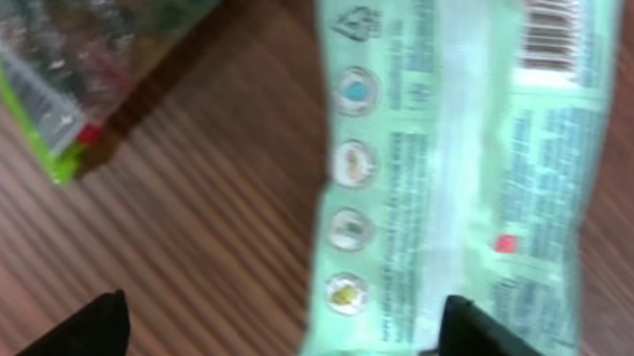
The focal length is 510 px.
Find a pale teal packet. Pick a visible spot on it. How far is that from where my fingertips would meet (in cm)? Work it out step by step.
Where the fingertips would meet: at (281, 318), depth ≈ 9.5 cm
Pale teal packet: at (471, 36), depth ≈ 12.4 cm
Ahead = object depth − fingertip depth = 12.4 − 9.5 = 2.9 cm
Right of the fingertips ≈ 4.7 cm
Down from the fingertips ≈ -5.9 cm
Straight-line distance = √(ahead² + right² + down²) = √(2.9² + 4.7² + (-5.9)²) = 8.1 cm
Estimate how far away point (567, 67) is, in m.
0.124
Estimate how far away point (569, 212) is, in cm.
12.9
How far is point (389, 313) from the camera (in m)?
0.141
